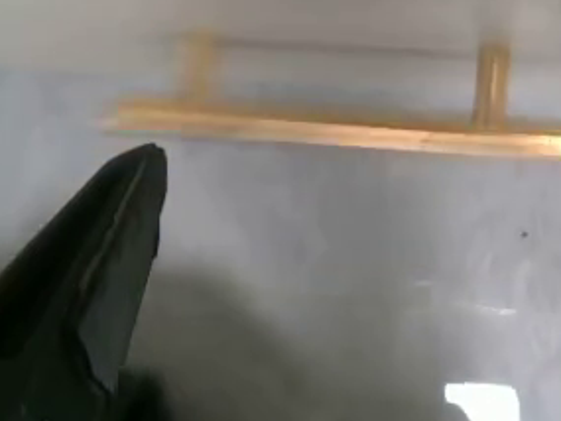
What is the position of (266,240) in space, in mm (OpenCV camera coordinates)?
(-13, 30, 648)

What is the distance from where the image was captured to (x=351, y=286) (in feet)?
2.074

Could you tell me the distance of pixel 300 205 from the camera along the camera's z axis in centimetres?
63.7

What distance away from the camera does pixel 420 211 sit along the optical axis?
61.2 cm

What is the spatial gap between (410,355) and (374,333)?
1.59 inches

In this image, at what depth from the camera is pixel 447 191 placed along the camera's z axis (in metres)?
0.605

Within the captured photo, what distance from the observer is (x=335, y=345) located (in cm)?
64.0

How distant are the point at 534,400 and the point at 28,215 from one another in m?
0.545

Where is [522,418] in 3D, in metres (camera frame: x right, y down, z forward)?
(0.234, 0.202, 0.605)

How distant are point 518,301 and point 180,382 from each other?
13.70 inches

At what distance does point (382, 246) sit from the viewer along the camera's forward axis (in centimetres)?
62.2

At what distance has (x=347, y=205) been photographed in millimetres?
627

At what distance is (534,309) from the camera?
595mm

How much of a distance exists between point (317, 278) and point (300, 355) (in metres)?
0.079
